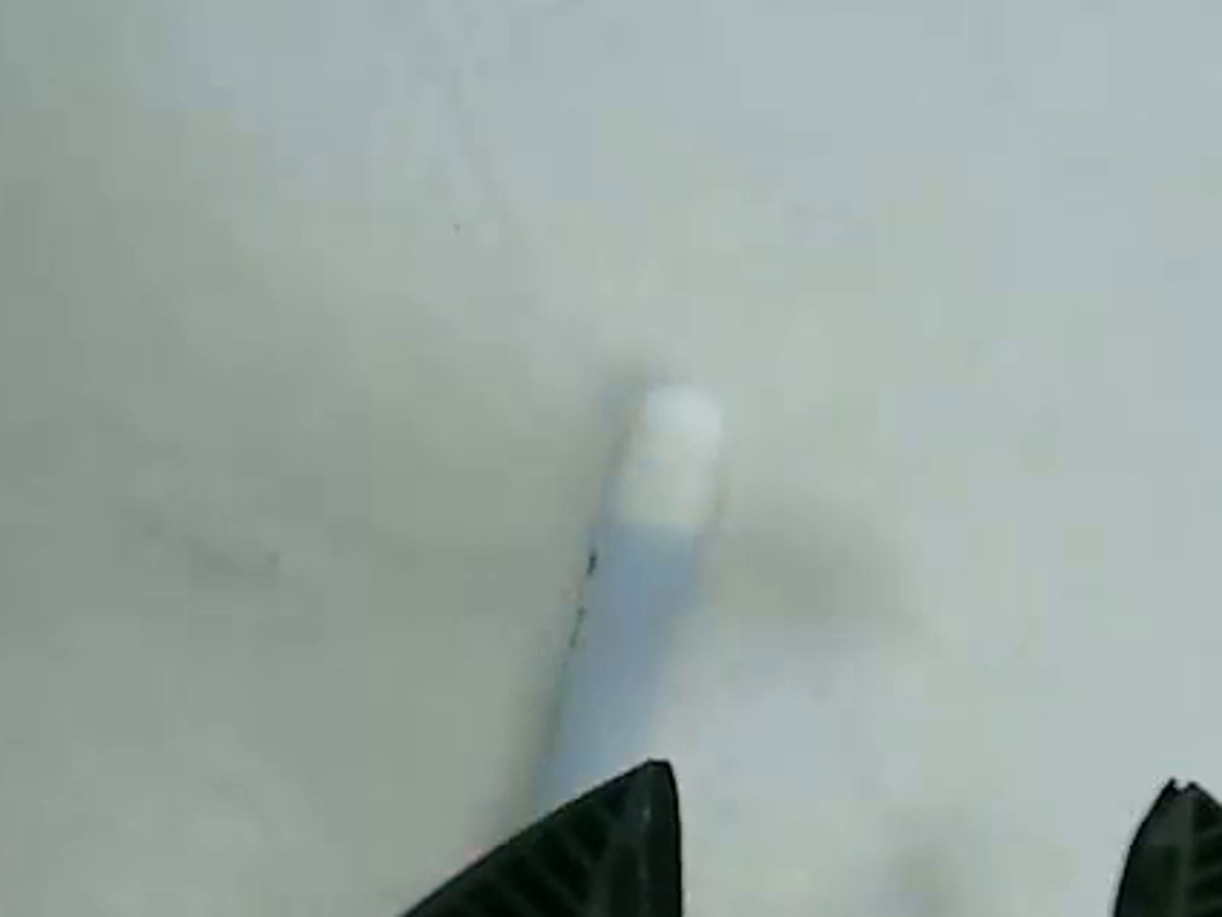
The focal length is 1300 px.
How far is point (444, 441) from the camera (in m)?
0.16
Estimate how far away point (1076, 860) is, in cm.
17.5
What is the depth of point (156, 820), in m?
0.18
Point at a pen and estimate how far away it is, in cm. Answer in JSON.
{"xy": [631, 561], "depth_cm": 16.1}
